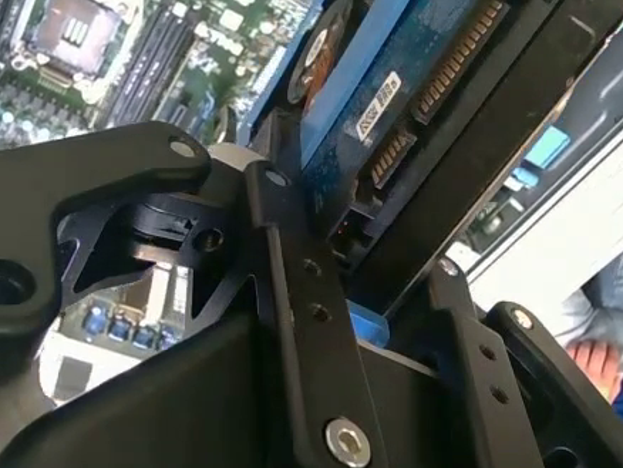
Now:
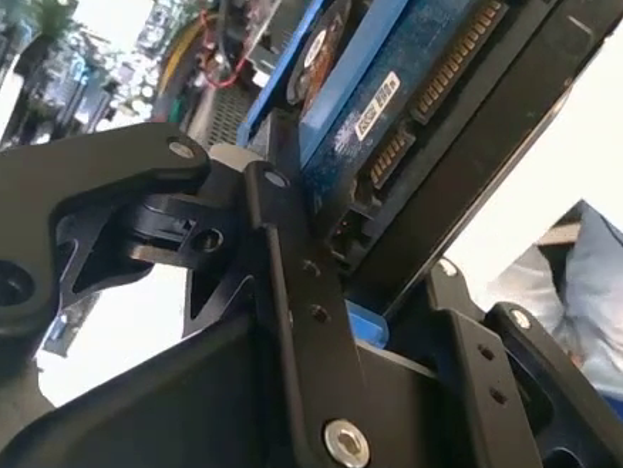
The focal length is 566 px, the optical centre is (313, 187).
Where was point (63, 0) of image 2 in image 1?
[240, 72]
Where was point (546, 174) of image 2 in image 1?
out of view
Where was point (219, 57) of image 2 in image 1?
hidden
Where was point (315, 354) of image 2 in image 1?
on the gripper
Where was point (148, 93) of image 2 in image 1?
hidden
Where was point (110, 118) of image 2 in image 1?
hidden
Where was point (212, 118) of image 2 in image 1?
hidden
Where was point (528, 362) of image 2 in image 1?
on the gripper
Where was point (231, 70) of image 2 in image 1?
hidden
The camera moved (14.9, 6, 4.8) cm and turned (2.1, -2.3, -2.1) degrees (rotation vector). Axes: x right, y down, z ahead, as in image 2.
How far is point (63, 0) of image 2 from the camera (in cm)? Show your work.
Match in image 1: (240, 72)
Lens distortion: small
Corrected for the turn = (240, 72) rotated by (-2.1, 2.3, 2.1) degrees = (267, 92)
Shift in x = 267 − 63 = 204 px
Pixels from centre = 267 − 313 = -46 px
Depth = (focal length × move right − pixels from centre × move ahead) ÷ shift = (566 × 14.9 − (-46) × 4.8) ÷ 204 = (8433.4 − (-220.8)) ÷ 204 = 8654.2 ÷ 204 = 42.4 cm
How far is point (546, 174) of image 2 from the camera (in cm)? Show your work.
Match in image 1: out of view, so can't triangulate
Estimated depth ≈ 54.5 cm
